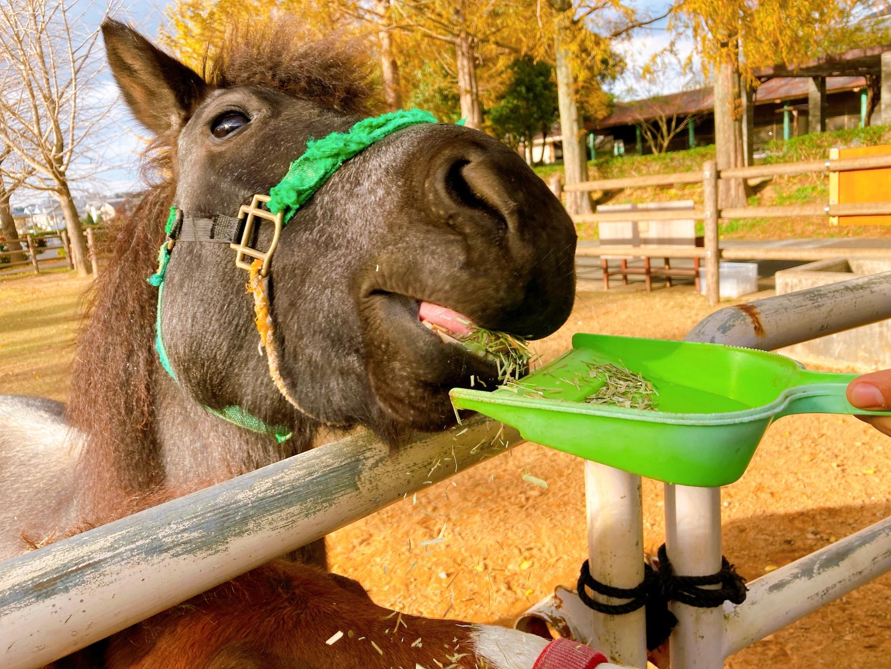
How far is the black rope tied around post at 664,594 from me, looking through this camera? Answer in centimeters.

73.4 centimetres

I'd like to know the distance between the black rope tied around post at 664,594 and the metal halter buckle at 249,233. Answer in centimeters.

47.4 centimetres

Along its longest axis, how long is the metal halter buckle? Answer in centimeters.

6.5 centimetres

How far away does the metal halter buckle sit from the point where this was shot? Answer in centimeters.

74.0 centimetres

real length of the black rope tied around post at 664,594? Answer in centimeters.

13.8 centimetres

